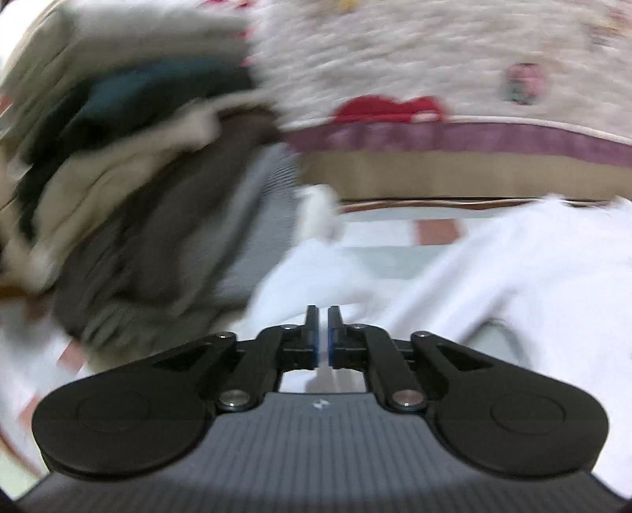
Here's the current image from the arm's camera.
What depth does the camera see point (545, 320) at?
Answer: In camera coordinates, point (545, 320) has a depth of 21.0cm.
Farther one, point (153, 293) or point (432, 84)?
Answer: In this photo, of point (153, 293) and point (432, 84), the more distant one is point (432, 84).
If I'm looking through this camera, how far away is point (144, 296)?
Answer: The depth of point (144, 296) is 15.0cm.
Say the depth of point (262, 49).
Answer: The distance from the camera to point (262, 49) is 36.7cm.
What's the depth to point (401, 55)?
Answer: The estimated depth of point (401, 55) from the camera is 34.5cm.
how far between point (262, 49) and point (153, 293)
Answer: The distance from point (262, 49) to point (153, 293) is 38.9cm.
